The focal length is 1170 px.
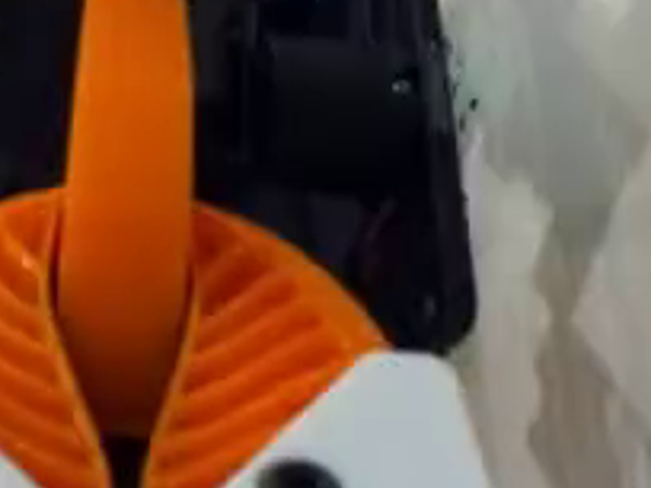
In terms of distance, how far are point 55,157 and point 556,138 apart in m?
0.165

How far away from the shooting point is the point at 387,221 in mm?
488

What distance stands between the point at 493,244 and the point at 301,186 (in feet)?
0.290

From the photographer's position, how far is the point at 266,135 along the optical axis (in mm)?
457

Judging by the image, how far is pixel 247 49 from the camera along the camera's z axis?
0.460m

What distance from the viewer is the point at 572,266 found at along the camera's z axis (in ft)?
1.213

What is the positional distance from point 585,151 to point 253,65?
14.3 cm

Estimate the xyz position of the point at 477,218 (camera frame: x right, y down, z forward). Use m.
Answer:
(0.052, -0.010, 0.435)

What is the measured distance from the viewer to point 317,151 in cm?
46.2

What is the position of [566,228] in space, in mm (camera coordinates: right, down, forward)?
(70, -6, 374)

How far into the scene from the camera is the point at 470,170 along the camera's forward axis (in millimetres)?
442

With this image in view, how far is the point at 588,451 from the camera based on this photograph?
349mm

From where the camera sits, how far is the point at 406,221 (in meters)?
0.470

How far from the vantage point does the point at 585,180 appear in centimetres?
36.7

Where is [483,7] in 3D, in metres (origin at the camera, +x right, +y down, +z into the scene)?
(0.057, -0.088, 0.449)
